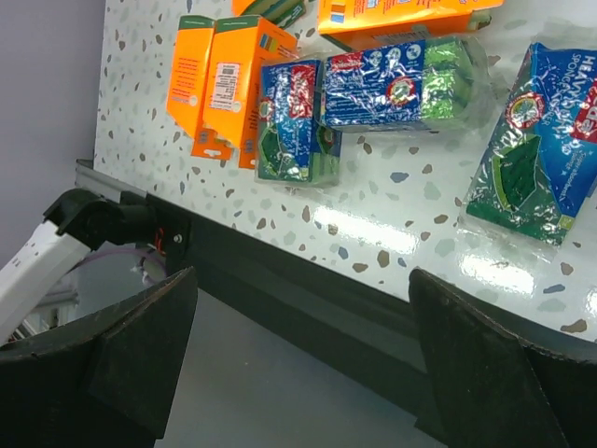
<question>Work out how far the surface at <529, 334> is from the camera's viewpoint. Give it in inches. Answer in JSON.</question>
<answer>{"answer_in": 3.1}</answer>
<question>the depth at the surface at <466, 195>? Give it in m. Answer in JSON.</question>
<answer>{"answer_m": 0.295}</answer>
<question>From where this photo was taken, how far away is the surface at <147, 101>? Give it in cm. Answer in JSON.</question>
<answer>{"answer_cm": 62.2}</answer>
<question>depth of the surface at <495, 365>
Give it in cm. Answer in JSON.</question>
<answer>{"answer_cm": 8.1}</answer>
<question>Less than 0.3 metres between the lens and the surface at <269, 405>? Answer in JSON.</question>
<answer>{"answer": false}</answer>
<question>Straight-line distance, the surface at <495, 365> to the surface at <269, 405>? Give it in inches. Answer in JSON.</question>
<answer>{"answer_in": 18.9}</answer>
